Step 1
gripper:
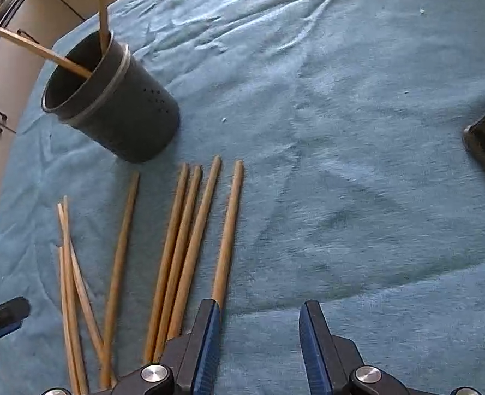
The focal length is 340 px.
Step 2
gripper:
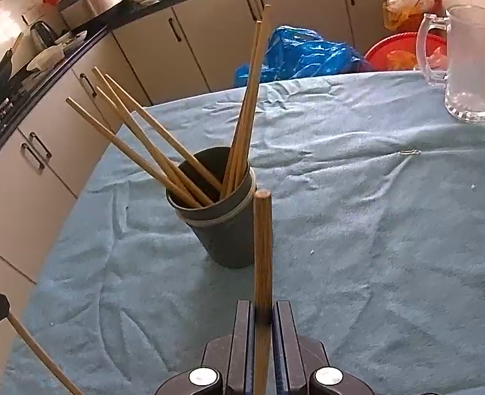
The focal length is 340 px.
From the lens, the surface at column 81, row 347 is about 33.8 centimeters away.
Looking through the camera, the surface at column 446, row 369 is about 21.3 centimeters away.
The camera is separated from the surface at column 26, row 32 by 143.6 centimeters.
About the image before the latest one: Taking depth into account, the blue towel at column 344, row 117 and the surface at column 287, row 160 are 5.2 centimeters apart.
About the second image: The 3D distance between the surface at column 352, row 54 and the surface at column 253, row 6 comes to 76.1 centimeters.
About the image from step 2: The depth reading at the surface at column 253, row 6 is 127.2 centimeters.
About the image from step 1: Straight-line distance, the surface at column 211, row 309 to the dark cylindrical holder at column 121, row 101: 18.5 centimeters.
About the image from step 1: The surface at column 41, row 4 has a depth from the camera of 114.1 centimeters.
